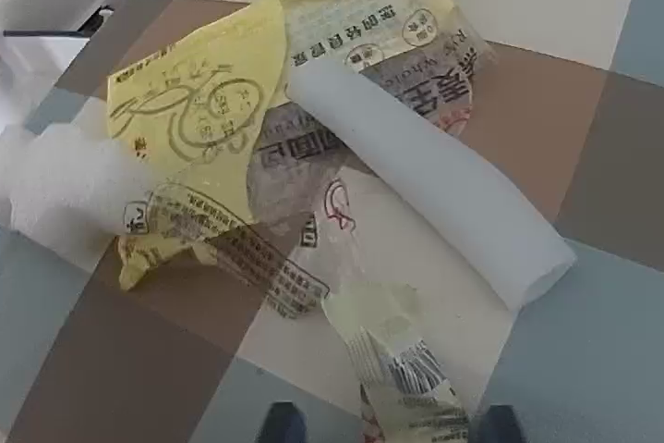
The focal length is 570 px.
* **the white tissue at <479, 212> depth estimate:** 140 millimetres
* **the white tissue at <479, 212> breadth:** 22 millimetres
